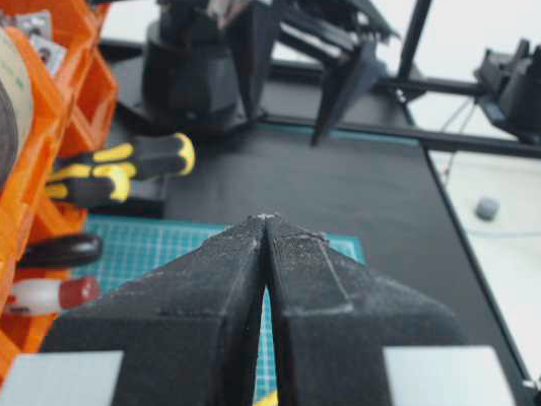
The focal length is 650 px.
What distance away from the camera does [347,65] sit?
401 millimetres

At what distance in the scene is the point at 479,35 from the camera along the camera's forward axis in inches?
75.28

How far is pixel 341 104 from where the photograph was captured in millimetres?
406

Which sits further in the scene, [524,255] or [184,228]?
[524,255]

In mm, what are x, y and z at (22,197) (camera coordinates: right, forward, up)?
(-125, 328, 3)

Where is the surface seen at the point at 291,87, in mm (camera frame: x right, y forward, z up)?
(30, 912, 163)

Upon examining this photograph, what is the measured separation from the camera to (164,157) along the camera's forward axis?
450mm

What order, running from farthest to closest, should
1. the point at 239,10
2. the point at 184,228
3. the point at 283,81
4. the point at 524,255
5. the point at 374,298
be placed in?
the point at 524,255
the point at 283,81
the point at 184,228
the point at 239,10
the point at 374,298

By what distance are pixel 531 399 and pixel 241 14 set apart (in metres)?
0.40

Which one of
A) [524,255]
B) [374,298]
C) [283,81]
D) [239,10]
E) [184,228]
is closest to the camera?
[374,298]

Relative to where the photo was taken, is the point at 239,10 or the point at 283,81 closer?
the point at 239,10

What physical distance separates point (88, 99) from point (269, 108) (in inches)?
13.03

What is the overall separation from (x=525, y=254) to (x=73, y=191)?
177.0 cm

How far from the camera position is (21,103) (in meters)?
0.30

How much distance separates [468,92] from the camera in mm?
1000

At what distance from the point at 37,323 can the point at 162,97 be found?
40.0 cm

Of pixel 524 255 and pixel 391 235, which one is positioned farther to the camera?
pixel 524 255

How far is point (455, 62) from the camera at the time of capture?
196.8cm

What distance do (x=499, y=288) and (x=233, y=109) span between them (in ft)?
4.17

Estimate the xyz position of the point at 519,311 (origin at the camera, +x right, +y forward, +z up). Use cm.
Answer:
(66.9, 172.8, -29.1)

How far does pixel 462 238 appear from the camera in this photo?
0.69 meters

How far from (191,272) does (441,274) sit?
584mm

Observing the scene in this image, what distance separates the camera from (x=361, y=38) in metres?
0.40
